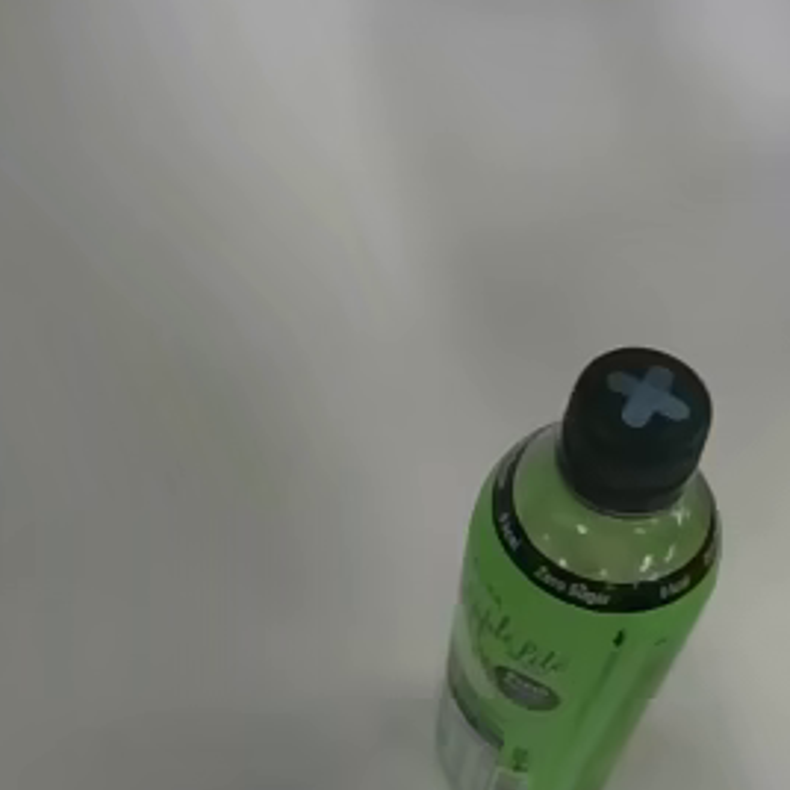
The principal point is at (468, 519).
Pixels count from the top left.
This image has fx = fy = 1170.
Input: The camera defines the axes x right, y up, z backward. What's the position of the bottle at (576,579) relative to it in cm?
Output: (2.5, -1.4, -26.4)
